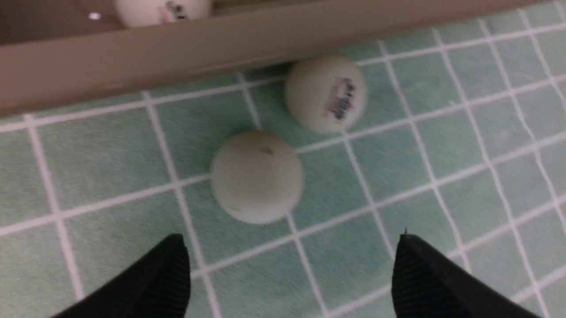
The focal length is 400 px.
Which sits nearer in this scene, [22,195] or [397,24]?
[397,24]

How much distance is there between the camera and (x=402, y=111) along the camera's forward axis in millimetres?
243

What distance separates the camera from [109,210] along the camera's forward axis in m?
0.168

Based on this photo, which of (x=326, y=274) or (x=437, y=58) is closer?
(x=326, y=274)

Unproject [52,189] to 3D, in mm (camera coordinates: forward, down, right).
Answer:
(162, 10, -94)

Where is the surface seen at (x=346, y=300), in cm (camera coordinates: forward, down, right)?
(19.9, 6.8, 3.1)

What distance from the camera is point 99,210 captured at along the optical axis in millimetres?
167

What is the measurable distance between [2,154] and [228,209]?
0.093 meters

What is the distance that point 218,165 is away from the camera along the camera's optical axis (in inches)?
7.33

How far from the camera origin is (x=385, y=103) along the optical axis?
0.785ft

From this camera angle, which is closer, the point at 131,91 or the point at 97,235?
the point at 131,91

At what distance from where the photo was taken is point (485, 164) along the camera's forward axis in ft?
0.847

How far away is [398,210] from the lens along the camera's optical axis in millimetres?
224

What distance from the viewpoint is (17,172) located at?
15.9cm

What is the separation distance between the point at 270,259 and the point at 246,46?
0.111m

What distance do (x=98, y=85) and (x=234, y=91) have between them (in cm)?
11.4

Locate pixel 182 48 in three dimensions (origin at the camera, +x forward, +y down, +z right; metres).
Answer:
(0.103, -0.030, -0.026)

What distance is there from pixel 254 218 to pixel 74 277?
0.077 meters

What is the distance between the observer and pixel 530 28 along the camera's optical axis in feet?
1.025

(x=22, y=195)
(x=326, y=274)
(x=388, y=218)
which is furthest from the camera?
(x=388, y=218)

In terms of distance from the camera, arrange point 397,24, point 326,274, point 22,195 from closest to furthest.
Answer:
point 397,24, point 22,195, point 326,274

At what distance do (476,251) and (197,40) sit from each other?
8.19 inches

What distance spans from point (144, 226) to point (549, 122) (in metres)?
0.288
